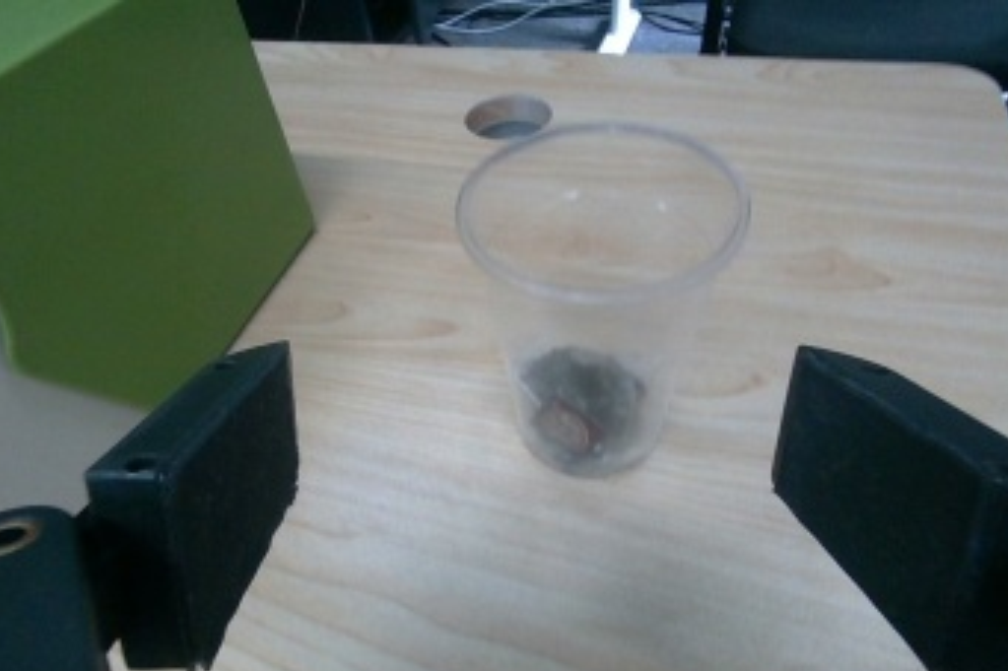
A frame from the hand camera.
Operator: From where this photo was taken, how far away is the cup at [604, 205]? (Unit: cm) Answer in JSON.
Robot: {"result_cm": 18.9}
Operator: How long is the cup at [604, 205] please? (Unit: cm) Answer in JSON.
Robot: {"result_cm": 8.9}
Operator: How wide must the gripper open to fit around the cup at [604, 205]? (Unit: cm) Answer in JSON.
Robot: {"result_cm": 5.8}
